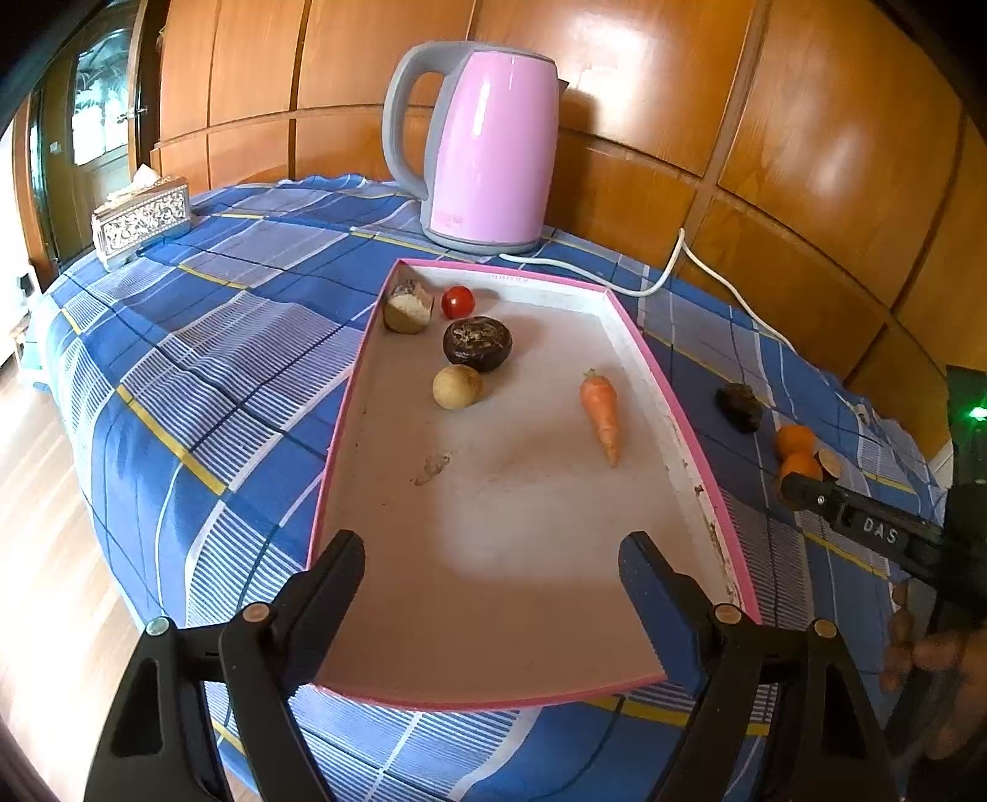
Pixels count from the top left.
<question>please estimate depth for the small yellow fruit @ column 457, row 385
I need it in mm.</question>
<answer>about 198mm</answer>
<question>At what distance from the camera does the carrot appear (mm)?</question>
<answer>about 218mm</answer>
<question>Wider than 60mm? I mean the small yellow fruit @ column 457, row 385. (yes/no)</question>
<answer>no</answer>
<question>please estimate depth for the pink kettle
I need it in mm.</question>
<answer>about 326mm</answer>
